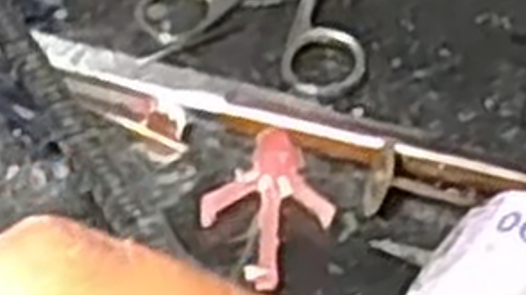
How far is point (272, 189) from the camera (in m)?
0.371
